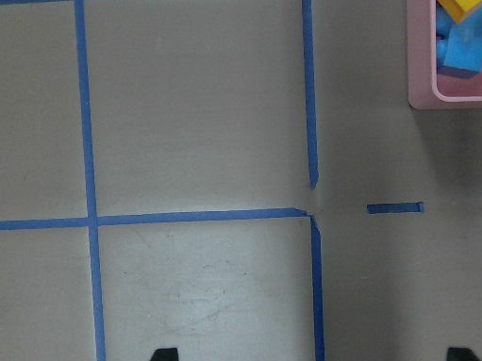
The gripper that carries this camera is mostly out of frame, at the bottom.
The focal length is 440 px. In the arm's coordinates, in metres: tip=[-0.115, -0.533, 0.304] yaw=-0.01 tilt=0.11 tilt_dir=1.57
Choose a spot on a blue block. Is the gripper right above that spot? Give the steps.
Blue block: at (462, 41)
Going straight down, the gripper lands at: (296, 249)
Gap right in the image ≈ 0.165 m
Gap up in the image ≈ 0.206 m
Image right, in the arm's axes = (cos(yaw), sin(yaw)) = (cos(-0.01), sin(-0.01)) = (1.000, -0.010)
Image up, in the arm's axes = (-sin(yaw), cos(yaw)) = (0.010, 1.000)
Move = gap right × image right + gap up × image up = 0.165 × (1.000, -0.010) + 0.206 × (0.010, 1.000) = (0.167, 0.204) m
New position = tip + move = (-0.115, -0.533) + (0.167, 0.204) = (0.052, -0.329) m
Length of the move = √(0.167² + 0.204²) = 0.264 m
Lined up (within 0.02 m)? 0.264 ≥ 0.02, so no
